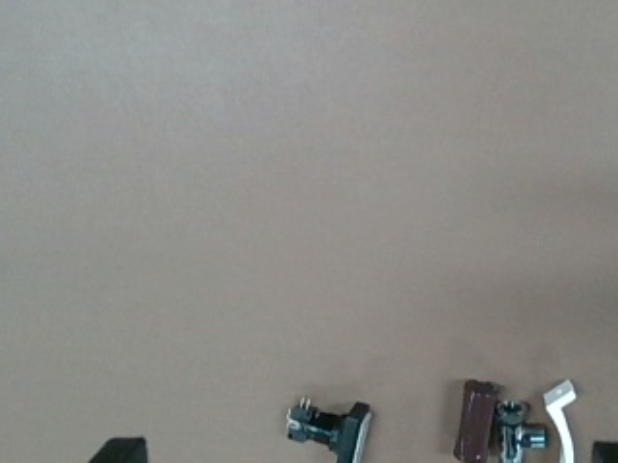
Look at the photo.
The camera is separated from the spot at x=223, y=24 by 0.59 m.
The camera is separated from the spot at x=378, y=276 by 0.61 m.
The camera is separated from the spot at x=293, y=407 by 0.63 m.
